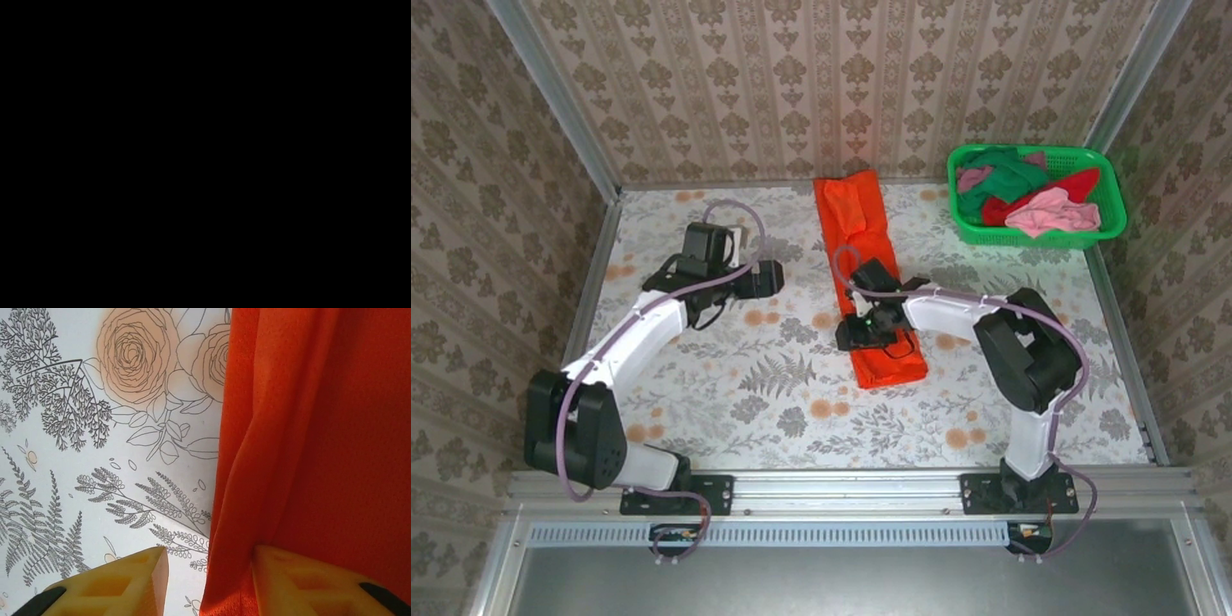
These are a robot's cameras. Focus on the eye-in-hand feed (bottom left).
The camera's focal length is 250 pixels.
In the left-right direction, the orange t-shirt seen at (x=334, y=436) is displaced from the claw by 0.04 m to the right.
